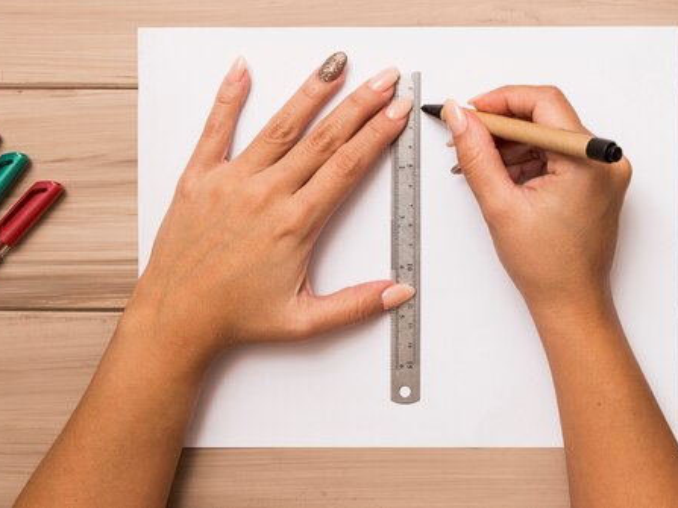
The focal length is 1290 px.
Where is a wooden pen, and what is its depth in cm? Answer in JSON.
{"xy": [542, 135], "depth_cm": 60.8}
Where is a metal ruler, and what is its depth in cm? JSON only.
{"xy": [407, 249], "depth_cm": 66.9}
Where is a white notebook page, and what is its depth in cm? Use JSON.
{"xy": [452, 269], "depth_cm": 67.1}
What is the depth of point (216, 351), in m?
0.650
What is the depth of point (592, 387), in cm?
62.6
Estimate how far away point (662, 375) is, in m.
0.666
